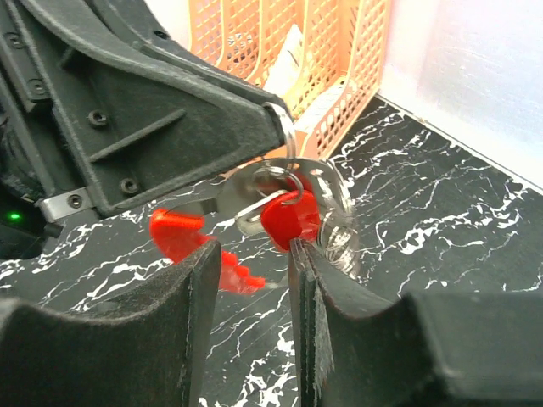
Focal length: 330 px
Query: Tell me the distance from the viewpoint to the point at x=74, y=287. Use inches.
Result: Estimated at 17.9 inches.
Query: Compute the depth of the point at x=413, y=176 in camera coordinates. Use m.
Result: Close to 0.485 metres.
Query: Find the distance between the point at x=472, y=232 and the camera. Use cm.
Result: It's about 41.7 centimetres away.
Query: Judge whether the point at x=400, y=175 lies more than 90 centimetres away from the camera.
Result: no
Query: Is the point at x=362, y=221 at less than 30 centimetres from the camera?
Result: no
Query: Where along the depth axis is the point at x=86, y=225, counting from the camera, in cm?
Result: It's 52.2 centimetres away.
